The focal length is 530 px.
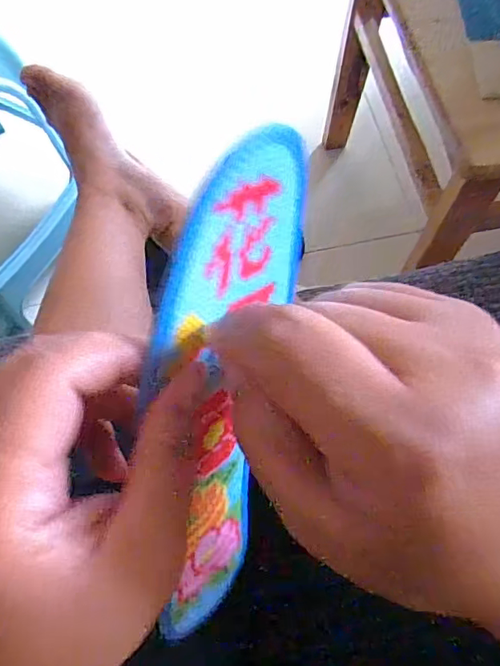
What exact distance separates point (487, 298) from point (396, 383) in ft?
1.47

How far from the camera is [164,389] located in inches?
6.24

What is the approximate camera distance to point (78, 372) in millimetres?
138

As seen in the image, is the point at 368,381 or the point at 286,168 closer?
the point at 368,381

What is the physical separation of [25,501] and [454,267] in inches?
19.72

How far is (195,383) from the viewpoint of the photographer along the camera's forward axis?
0.16m

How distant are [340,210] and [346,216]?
0.02m

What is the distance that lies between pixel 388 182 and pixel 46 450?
0.97 meters

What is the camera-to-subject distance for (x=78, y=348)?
0.14 meters

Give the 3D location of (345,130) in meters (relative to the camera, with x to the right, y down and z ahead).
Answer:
(0.186, -0.395, 1.022)

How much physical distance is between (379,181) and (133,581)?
38.33 inches

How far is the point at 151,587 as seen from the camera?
157mm

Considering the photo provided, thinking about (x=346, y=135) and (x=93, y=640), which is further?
(x=346, y=135)

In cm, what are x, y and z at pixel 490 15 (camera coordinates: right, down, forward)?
(27.3, -36.0, 59.6)

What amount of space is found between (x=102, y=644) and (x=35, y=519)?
0.154 feet

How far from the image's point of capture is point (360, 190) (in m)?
1.05

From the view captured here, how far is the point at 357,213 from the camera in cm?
106.1

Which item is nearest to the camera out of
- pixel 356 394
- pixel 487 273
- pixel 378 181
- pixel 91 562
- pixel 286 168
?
pixel 356 394

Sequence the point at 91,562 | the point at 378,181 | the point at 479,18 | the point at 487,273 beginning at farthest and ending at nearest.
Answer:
the point at 378,181, the point at 479,18, the point at 487,273, the point at 91,562

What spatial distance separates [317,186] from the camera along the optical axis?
3.613ft

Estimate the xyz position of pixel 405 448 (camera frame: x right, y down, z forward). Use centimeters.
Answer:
(3.3, 2.5, 11.3)

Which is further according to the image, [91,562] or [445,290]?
[445,290]

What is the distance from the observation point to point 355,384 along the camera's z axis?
117 millimetres
